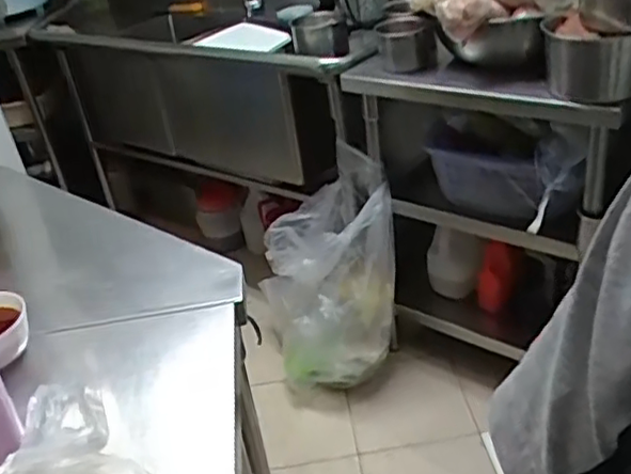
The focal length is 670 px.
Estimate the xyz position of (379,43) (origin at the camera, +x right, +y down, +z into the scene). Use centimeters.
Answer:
(14.2, -42.9, 148.7)

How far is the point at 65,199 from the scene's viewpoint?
104.2cm

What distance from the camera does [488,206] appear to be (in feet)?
4.77

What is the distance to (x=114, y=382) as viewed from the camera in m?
0.81

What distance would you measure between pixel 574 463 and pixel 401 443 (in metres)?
1.37

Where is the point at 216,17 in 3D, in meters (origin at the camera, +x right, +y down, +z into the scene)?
(-0.284, -0.627, 1.920)

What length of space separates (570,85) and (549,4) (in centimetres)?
19.6

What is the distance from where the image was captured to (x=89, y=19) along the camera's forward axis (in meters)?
2.15

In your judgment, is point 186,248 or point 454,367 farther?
point 454,367

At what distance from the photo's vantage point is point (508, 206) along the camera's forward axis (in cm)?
142.4

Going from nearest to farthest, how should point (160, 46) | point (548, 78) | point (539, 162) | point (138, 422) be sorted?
point (138, 422) → point (548, 78) → point (539, 162) → point (160, 46)

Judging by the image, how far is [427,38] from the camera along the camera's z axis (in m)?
1.46

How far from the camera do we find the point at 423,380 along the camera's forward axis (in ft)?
5.79

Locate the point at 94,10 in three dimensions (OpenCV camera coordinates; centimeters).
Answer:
(-68.1, -69.9, 207.1)

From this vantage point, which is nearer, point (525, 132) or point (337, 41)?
point (525, 132)

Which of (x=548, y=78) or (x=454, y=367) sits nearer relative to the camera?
(x=548, y=78)

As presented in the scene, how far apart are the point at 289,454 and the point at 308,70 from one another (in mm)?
878

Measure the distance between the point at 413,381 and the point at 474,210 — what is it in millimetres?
528

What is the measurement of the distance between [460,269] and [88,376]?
3.705 ft

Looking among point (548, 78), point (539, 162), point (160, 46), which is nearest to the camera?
point (548, 78)

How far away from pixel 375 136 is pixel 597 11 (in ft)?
1.76

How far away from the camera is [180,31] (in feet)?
5.75

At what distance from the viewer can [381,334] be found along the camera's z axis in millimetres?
1705
